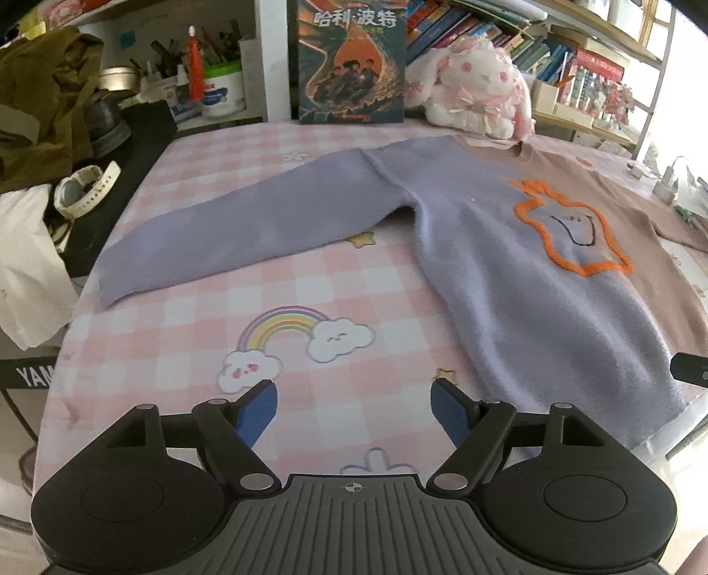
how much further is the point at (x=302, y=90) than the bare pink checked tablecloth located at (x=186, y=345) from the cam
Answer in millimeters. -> ~223 millimeters
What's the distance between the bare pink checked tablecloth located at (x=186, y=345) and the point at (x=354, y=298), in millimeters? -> ~123 millimeters
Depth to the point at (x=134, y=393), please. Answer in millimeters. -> ~177 millimeters
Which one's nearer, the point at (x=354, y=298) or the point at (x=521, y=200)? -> the point at (x=354, y=298)
